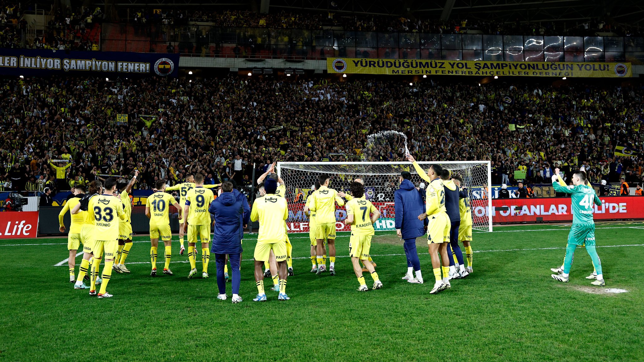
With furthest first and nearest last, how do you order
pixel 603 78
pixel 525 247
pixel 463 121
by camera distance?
pixel 603 78 > pixel 463 121 > pixel 525 247

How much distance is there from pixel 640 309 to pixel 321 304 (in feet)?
17.2

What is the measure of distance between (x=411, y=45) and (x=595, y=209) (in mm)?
21703

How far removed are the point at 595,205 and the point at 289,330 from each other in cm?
2212

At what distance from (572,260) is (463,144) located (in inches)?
864

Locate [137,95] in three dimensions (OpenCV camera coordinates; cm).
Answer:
(-1283, -595, 3173)

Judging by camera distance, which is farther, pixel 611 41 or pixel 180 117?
pixel 611 41

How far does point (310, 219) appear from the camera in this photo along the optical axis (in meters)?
11.4

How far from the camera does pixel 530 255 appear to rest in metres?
13.2

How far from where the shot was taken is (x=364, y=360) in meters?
5.52

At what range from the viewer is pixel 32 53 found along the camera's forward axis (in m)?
30.7

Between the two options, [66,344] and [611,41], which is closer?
[66,344]

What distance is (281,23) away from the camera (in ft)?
130

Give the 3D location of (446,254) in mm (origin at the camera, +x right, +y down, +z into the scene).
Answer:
(2445, 1443, 8906)

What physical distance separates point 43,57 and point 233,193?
96.2 feet

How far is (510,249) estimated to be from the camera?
1455cm

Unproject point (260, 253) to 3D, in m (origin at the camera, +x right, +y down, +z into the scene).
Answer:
(-1.13, 1.33, 8.41)

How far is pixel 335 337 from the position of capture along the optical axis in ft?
20.7

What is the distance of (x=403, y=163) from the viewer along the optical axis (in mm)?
18438

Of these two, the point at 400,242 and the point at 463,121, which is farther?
the point at 463,121

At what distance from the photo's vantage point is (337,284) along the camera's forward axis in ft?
32.5

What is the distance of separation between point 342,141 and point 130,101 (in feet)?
48.0

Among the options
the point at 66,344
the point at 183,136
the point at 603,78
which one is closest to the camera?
the point at 66,344
